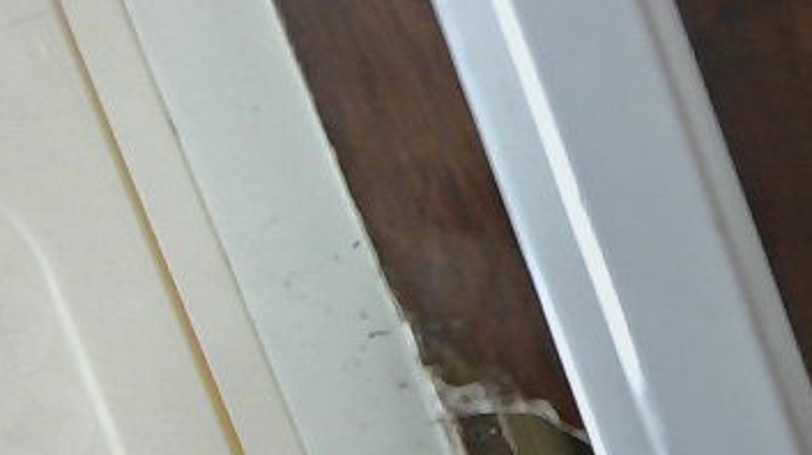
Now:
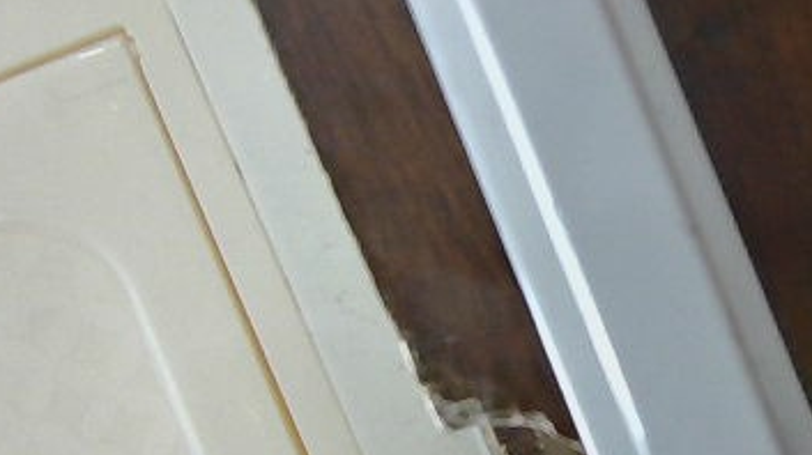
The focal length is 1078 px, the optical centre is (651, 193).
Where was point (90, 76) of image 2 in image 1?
out of view
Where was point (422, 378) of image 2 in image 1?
moved
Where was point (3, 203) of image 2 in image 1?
out of view
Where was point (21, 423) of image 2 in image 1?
out of view
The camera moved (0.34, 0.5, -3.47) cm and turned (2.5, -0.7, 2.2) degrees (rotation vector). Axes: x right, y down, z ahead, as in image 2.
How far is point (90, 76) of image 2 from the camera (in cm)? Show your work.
In image 1: out of view, so can't triangulate
Estimated depth ≈ 24.5 cm
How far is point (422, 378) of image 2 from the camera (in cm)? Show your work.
In image 1: it moved, so can't triangulate
Estimated depth ≈ 15.4 cm
